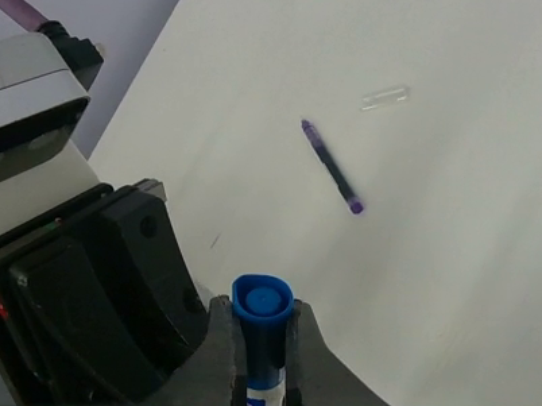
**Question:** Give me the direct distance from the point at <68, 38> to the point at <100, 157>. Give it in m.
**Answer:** 0.544 meters

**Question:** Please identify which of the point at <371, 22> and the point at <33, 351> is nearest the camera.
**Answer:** the point at <33, 351>

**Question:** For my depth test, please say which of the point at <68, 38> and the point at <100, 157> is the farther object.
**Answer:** the point at <100, 157>

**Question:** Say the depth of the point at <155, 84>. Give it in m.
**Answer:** 0.667 meters

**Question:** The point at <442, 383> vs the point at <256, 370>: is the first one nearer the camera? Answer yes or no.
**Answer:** no

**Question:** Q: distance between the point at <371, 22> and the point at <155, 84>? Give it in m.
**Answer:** 0.290 meters

